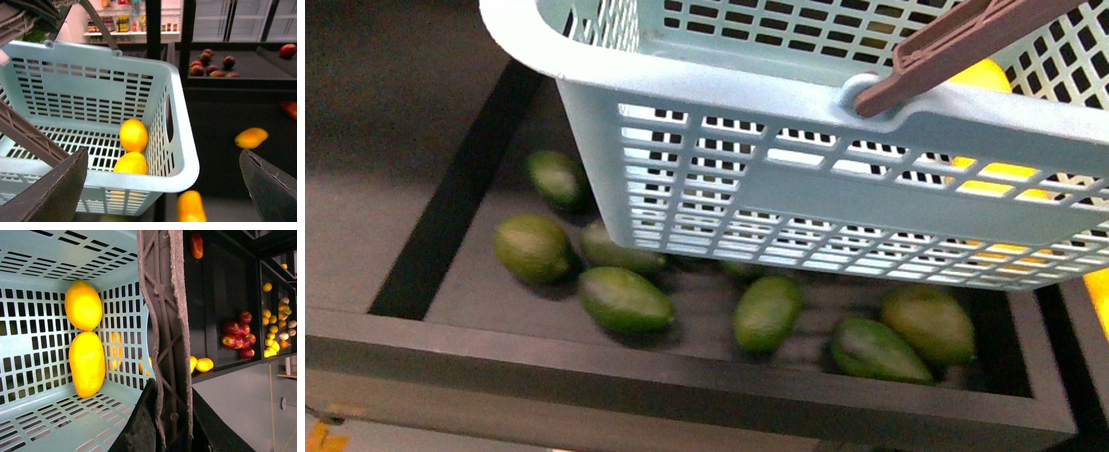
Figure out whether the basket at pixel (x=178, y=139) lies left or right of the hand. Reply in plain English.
Confirmed: right.
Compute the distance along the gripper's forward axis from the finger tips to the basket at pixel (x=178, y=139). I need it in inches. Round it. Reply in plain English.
Roughly 5 in ahead of the tips.
